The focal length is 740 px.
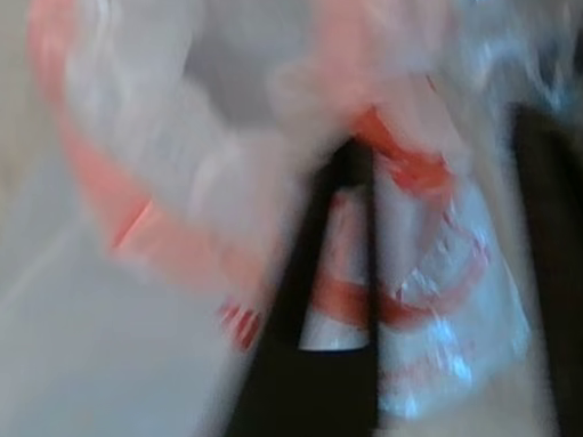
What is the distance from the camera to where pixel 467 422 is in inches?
18.83

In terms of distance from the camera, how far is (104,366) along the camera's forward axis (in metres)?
0.383

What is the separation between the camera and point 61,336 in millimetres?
392

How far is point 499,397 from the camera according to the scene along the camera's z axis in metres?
0.483

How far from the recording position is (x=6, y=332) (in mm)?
401

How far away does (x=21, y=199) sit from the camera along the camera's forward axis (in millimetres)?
478

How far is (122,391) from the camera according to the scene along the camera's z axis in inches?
14.91

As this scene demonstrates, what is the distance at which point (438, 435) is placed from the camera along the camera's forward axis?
1.566 ft
